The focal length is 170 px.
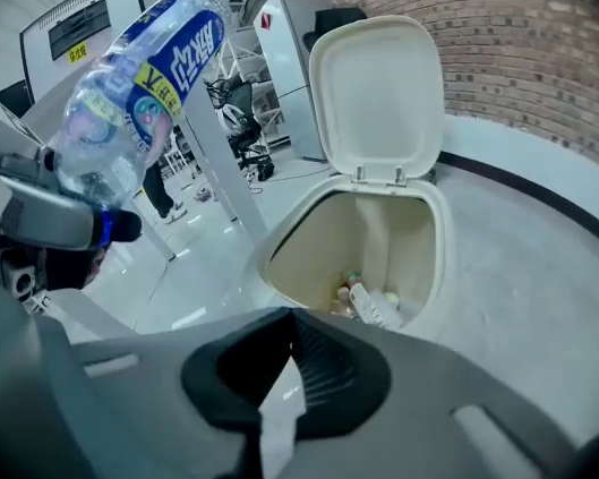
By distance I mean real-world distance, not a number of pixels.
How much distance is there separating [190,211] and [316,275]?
63.91 inches

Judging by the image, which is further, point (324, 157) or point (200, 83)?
point (324, 157)

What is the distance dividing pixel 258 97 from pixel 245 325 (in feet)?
11.424

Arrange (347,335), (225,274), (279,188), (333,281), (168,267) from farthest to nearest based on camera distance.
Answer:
(279,188) → (168,267) → (225,274) → (333,281) → (347,335)

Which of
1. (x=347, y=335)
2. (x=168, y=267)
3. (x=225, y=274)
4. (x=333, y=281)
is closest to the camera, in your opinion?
(x=347, y=335)

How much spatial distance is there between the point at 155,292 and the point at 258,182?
1.225 meters

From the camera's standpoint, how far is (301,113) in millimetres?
1272

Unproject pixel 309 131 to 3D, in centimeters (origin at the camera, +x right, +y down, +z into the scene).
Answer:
(9.7, -95.1, 134.4)

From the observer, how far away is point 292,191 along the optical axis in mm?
1235

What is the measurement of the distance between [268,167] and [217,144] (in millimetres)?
1408

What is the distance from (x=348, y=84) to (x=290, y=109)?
152.3cm

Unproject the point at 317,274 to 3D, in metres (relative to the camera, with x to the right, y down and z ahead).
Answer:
(0.040, 0.077, 0.370)

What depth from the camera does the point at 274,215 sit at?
1.058 metres

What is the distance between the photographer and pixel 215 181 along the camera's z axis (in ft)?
3.047

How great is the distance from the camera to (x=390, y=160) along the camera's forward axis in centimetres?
23.7

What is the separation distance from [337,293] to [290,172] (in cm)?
133.0

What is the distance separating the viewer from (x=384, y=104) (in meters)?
0.189

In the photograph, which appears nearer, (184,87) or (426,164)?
(184,87)

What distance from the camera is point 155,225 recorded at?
1521 mm

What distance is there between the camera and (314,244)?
31.8cm

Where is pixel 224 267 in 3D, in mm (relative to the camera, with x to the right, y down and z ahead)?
(-373, 146, 812)

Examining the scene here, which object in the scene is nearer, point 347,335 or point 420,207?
point 347,335

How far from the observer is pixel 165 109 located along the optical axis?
7.8cm
